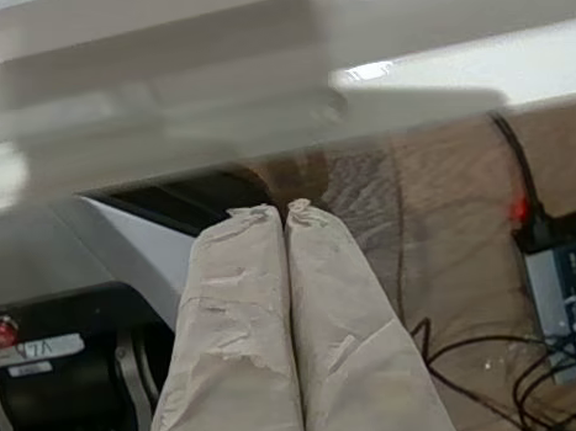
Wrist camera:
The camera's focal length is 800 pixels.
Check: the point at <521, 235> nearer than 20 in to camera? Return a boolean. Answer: false
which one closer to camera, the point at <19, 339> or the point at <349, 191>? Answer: the point at <19, 339>
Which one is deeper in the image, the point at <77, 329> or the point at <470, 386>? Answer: the point at <470, 386>
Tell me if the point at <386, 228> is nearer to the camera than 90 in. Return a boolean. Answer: true
